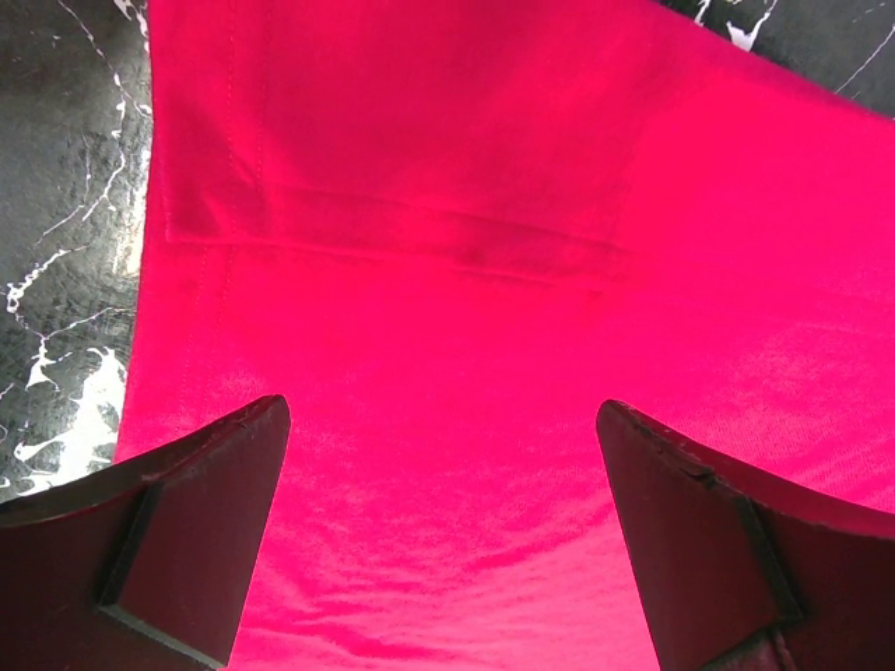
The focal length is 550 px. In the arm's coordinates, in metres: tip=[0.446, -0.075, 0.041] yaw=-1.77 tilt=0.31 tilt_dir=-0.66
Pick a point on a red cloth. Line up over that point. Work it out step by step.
Red cloth: at (449, 222)
Going straight down, the gripper lands at: (431, 354)
Error right in the image ~ 0.005 m
Error up in the image ~ 0.044 m
Image right, in the arm's axes = (cos(yaw), sin(yaw)) = (cos(-1.77), sin(-1.77)) = (-0.198, -0.980)
Image up, in the arm's axes = (-sin(yaw), cos(yaw)) = (0.980, -0.198)
Move = error right * image right + error up * image up = 0.005 * (-0.198, -0.980) + 0.044 * (0.980, -0.198) = (0.042, -0.014) m
Target = tip + move = (0.446, -0.075) + (0.042, -0.014) = (0.488, -0.089) m
Distance to move = sqrt(0.042**2 + (-0.014)**2) = 0.044 m
Lined up before moving (within 0.02 m)? 0.044 >= 0.02, so no
